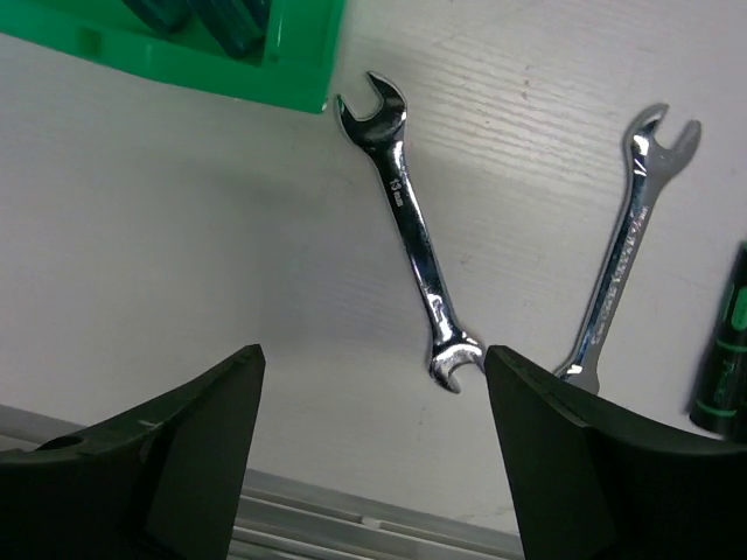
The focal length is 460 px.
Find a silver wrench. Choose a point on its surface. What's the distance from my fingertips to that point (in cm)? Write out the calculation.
Where the fingertips would meet: pixel (373, 355), depth ≈ 14.9 cm
Silver wrench: pixel (377, 134), depth ≈ 19.6 cm
Forward = object depth - fingertip depth = 19.6 - 14.9 = 4.7 cm
Right of the fingertips ≈ 0.1 cm
Down from the fingertips ≈ -8.7 cm
Distance = √(forward² + right² + down²) = √(4.7² + 0.1² + (-8.7)²) = 9.9 cm
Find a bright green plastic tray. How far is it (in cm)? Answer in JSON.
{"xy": [288, 75], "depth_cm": 15.1}
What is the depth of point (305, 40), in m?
0.15
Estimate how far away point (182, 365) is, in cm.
24.2
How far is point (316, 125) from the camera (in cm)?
19.5
